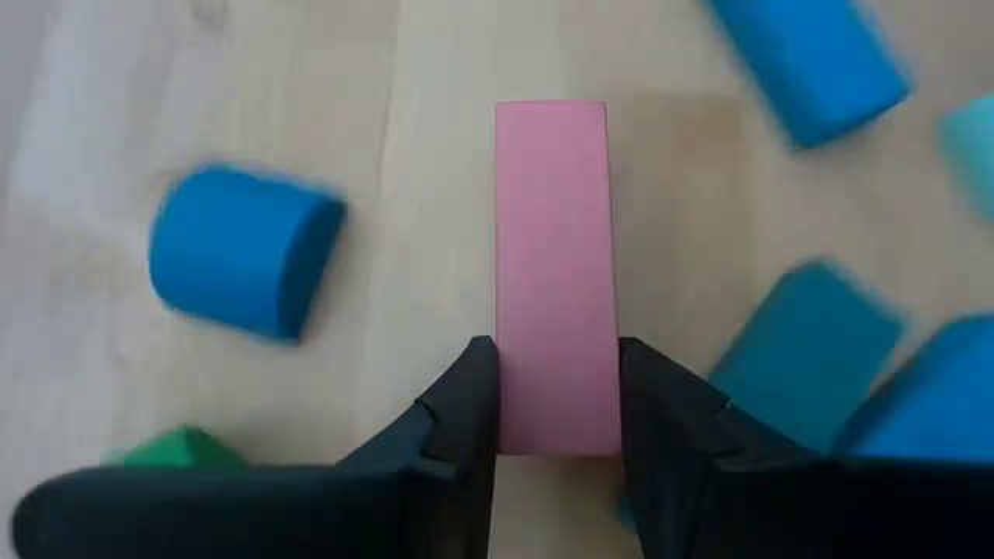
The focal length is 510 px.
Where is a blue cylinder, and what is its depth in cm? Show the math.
Location: (246, 225)
Edges: (215, 321), (265, 174)
Size in the image = √((265 − 215)² + (321 − 174)²) = 155 px
Actual size ≈ 3.4 cm
Distance from the camera = focal length × actual size / size in the image = 510 × 3.4 / 155 = 11.2 cm
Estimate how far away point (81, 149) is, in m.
0.129
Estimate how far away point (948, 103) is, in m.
0.136
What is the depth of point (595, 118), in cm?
10.7
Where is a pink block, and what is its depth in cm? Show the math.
Location: (556, 328)
Edges: (550, 103), (561, 455)
Size in the image = √((561 − 550)² + (455 − 103)²) = 352 px
Actual size ≈ 7.2 cm
Distance from the camera = focal length × actual size / size in the image = 510 × 7.2 / 352 = 10.4 cm
